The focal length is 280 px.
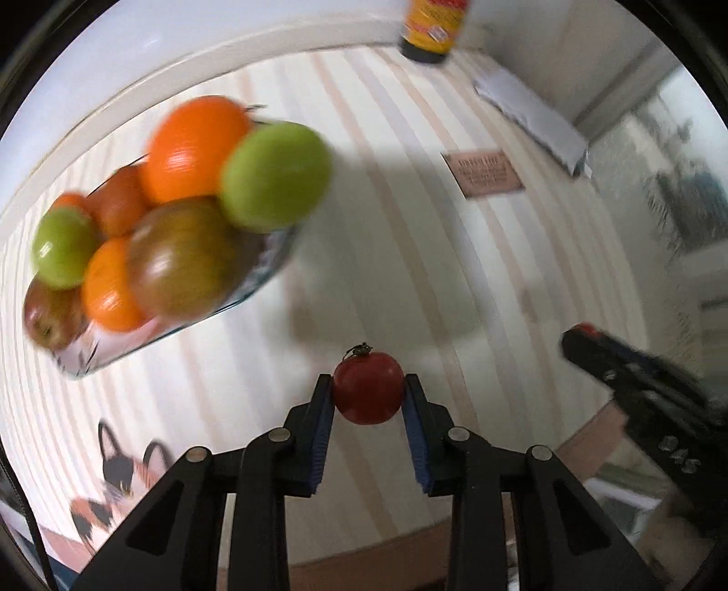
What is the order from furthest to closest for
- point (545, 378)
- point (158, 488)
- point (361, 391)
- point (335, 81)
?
point (335, 81) > point (545, 378) > point (361, 391) > point (158, 488)

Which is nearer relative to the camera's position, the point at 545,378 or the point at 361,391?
the point at 361,391

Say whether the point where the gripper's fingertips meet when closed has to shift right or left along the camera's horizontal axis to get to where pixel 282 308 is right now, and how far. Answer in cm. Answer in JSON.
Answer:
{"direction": "left", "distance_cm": 5.3}

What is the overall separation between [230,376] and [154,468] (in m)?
0.110

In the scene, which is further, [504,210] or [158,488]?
[504,210]

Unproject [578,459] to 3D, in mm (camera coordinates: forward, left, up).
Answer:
(179, -203, -144)

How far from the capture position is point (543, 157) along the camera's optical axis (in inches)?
8.78

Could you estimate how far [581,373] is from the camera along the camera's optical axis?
191 millimetres

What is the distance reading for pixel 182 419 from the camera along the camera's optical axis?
0.152 m

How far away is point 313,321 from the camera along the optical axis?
0.567ft

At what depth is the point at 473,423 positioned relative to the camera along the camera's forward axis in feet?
0.571

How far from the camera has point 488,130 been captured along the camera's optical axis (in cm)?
21.8

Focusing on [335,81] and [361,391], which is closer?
[361,391]

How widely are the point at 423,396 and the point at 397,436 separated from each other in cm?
8.4

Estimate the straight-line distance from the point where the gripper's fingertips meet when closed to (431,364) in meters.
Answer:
0.063

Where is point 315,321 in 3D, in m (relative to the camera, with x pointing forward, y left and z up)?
(0.173, 0.031, -0.008)

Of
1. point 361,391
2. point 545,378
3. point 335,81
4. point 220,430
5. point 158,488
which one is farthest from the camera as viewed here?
point 335,81

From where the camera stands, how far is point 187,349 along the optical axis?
160mm

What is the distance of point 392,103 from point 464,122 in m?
0.072

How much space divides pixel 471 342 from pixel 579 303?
0.126 metres

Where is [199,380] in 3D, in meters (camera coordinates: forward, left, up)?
(0.158, 0.111, -0.048)

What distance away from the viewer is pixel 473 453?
6.7 centimetres

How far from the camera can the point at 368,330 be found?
0.176m

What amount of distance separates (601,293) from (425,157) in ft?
0.714

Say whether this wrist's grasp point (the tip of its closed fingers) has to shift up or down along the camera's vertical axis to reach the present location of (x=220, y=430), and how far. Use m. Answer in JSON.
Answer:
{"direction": "down", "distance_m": 0.046}

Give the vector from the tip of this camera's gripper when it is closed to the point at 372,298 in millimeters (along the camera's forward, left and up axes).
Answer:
(49, -5, 42)

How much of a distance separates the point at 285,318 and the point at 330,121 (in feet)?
0.556
